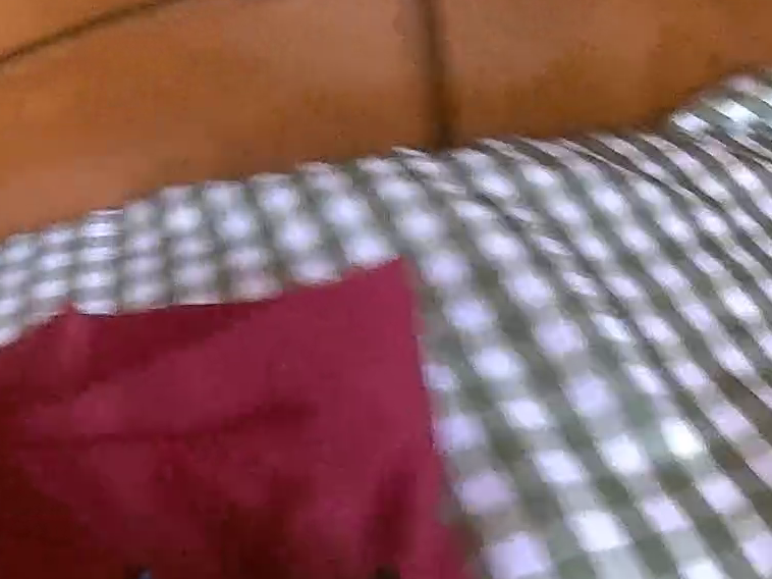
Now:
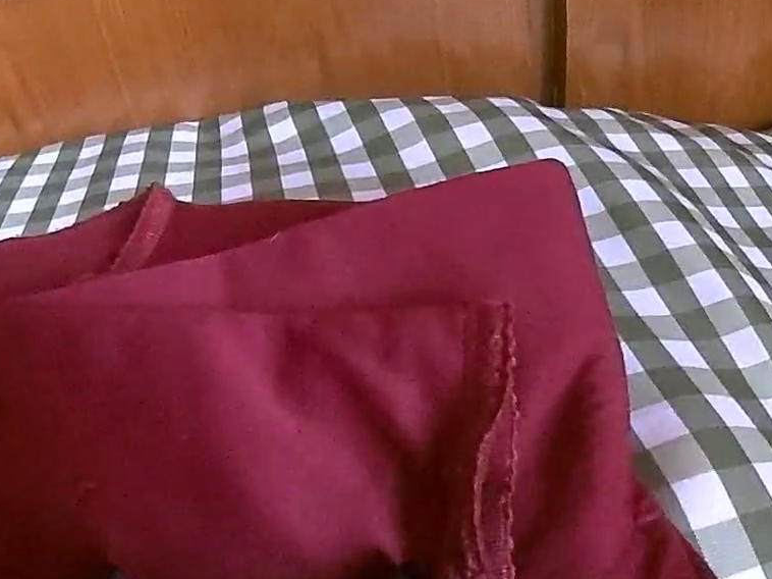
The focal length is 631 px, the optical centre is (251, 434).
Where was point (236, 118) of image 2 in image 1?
[144, 207]
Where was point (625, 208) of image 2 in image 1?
[485, 267]
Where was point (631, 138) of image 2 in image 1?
[504, 179]
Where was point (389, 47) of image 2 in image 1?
[277, 111]
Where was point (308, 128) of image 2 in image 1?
[204, 216]
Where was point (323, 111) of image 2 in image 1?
[217, 195]
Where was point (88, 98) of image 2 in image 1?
[10, 195]
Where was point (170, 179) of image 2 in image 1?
[91, 281]
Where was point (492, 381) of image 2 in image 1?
[315, 499]
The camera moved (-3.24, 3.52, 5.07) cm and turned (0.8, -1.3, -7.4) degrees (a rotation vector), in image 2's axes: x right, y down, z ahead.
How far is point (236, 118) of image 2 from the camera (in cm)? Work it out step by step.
In image 1: (144, 207)
Lens distortion: too large to triangulate
Estimated depth ≈ 33.8 cm
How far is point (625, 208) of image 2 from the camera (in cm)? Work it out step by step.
In image 1: (485, 267)
Lens distortion: too large to triangulate
Estimated depth ≈ 21.1 cm
